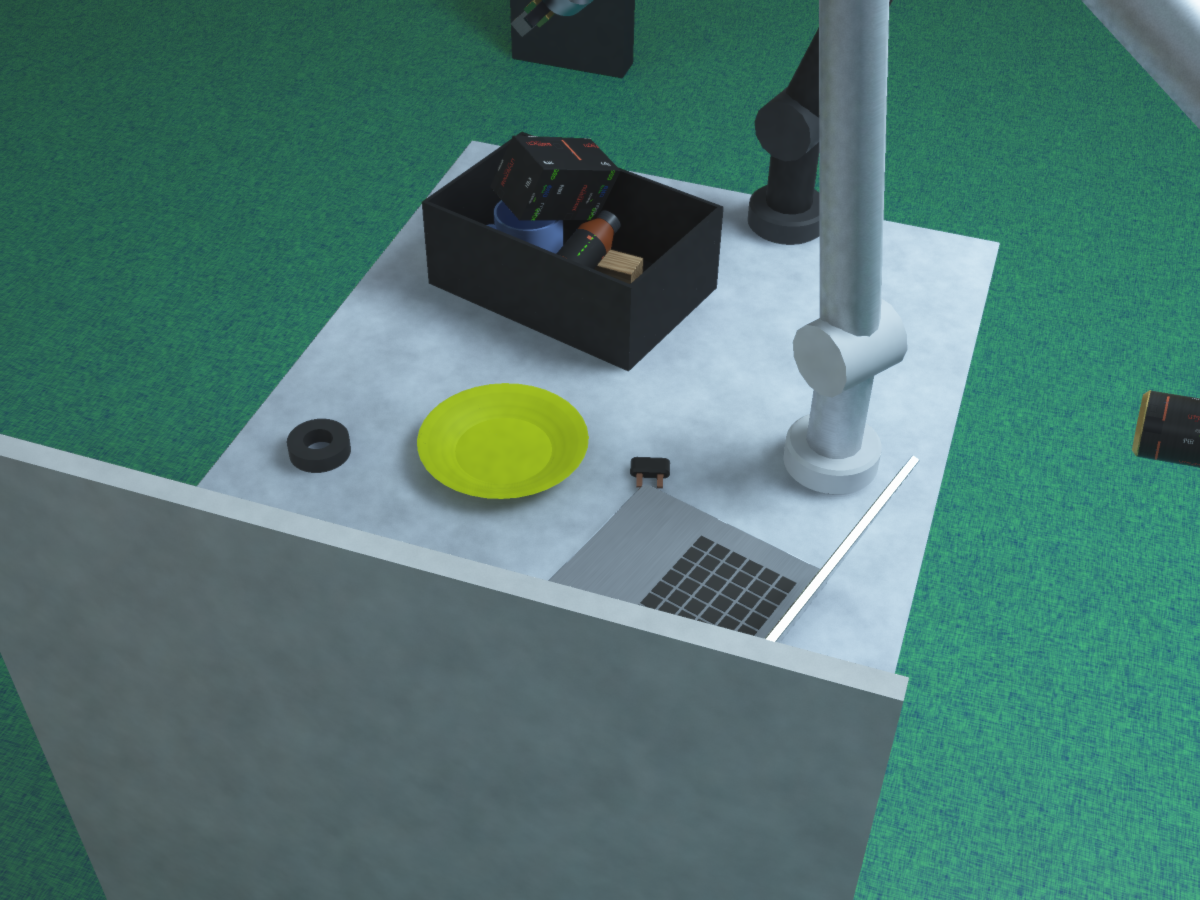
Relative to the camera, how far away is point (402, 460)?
1545mm

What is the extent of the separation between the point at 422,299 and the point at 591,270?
0.858 ft

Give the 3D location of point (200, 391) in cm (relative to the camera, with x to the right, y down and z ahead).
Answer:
(-83.7, -12.3, 298.6)

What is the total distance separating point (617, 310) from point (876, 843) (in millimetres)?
1059

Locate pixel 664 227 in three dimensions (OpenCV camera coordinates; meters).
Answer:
(0.080, -0.276, 1.767)

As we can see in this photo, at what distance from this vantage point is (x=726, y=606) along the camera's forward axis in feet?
4.53

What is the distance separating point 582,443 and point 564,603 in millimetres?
583

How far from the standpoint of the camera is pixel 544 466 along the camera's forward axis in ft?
5.04

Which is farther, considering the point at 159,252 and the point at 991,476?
the point at 159,252

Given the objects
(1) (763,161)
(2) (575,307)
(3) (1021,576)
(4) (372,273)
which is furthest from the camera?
(1) (763,161)

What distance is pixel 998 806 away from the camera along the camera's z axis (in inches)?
89.18

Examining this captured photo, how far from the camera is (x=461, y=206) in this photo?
1.77 meters

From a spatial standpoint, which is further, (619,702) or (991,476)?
(991,476)

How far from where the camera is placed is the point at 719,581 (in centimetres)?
140.4

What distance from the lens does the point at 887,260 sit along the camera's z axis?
182.9cm

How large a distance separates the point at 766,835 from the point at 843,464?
1.747 ft

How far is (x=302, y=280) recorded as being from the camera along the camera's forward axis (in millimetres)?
3277
